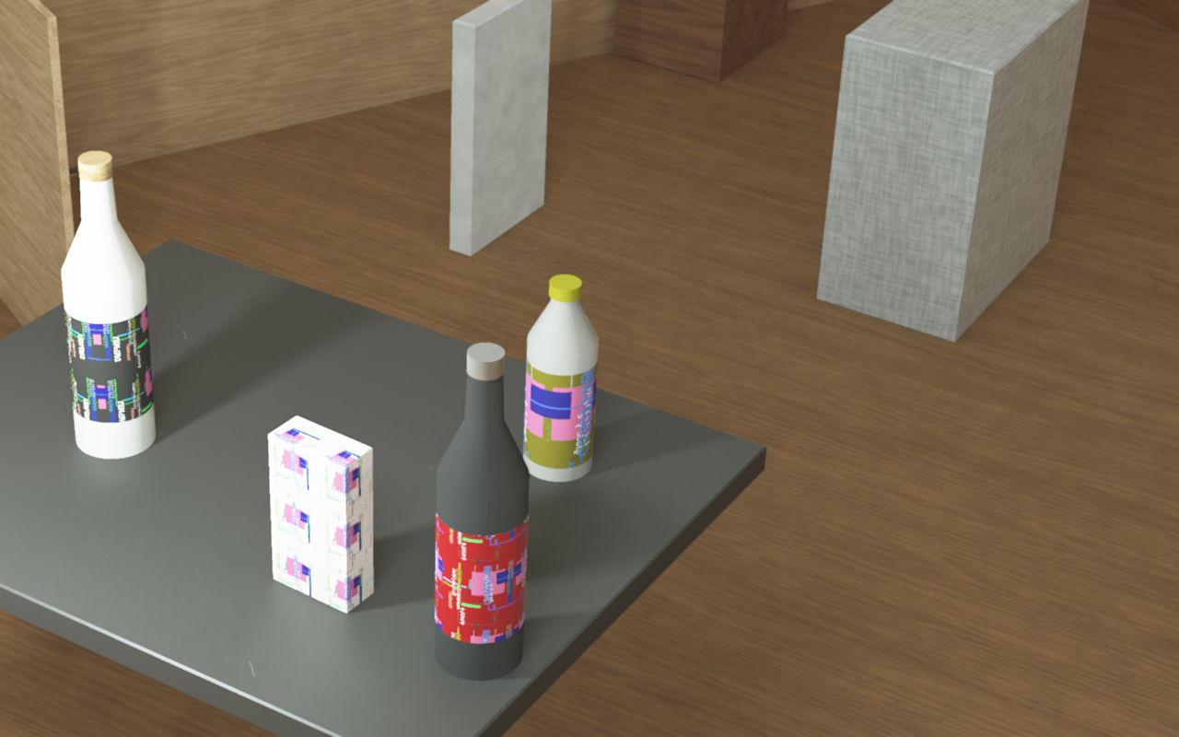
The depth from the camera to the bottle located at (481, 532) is 1.8 metres.
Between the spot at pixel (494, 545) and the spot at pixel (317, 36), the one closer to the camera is the spot at pixel (494, 545).
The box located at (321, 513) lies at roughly 2.0 metres from the camera.
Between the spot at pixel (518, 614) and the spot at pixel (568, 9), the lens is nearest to the spot at pixel (518, 614).
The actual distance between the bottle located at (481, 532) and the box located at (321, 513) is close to 0.2 metres.
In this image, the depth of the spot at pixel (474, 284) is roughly 4.1 metres.
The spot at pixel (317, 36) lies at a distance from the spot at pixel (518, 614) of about 2.8 metres.
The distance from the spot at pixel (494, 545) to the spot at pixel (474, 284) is 2.2 metres.
